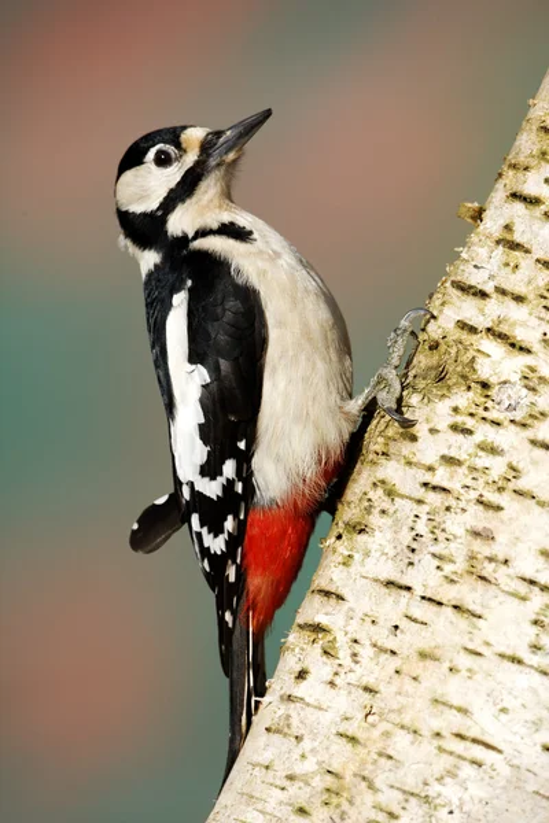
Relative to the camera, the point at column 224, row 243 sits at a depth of 20 inches.
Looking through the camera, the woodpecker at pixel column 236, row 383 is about 20 inches away.
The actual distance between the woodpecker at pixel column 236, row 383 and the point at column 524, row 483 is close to 5 inches.
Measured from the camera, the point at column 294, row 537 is 20 inches away.
